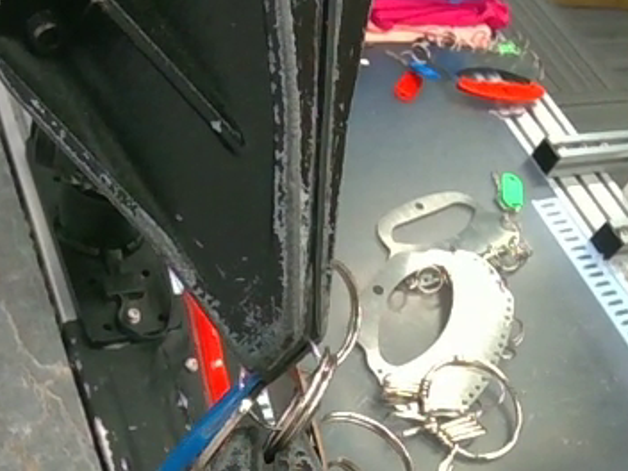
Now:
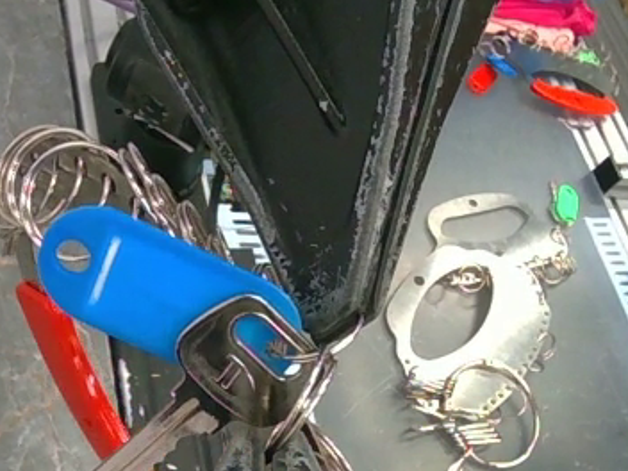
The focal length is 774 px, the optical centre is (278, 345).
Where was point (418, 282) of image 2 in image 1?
[377, 292]
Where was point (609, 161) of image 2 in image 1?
[545, 143]
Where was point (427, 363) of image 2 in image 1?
[399, 368]
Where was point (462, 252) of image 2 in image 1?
[416, 255]
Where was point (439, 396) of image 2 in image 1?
[417, 399]
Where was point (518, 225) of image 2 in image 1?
[467, 220]
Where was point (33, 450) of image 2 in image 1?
out of view
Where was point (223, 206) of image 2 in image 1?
hidden
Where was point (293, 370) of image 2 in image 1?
moved
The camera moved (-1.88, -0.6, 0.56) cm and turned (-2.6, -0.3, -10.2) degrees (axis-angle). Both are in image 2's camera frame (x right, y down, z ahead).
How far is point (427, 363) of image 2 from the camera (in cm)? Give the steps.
Match in image 1: (399, 368)
Lens distortion: small
Corrected for the turn = (399, 368) rotated by (2.6, 0.3, 10.2) degrees = (400, 354)
Disparity in x = 400 − 427 = -27 px
Pixels from centre = 400 − 278 = 122 px
Depth = (focal length × move right − pixels from centre × move ahead) / disparity = (774 × (-1.88) − 122 × 0.56) / (-27) = (-1455.12 − 68.32) / (-27) = -1523.44 / (-27) = 56.4 cm
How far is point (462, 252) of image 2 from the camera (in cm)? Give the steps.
Match in image 1: (416, 255)
Lens distortion: small
Corrected for the turn = (416, 255) rotated by (2.6, 0.3, 10.2) degrees = (438, 246)
Disparity in x = 438 − 462 = -24 px
Pixels from centre = 438 − 278 = 160 px
Depth = (focal length × move right − pixels from centre × move ahead) / disparity = (774 × (-1.88) − 160 × 0.56) / (-24) = (-1455.12 − 89.6) / (-24) = -1544.72 / (-24) = 64.4 cm
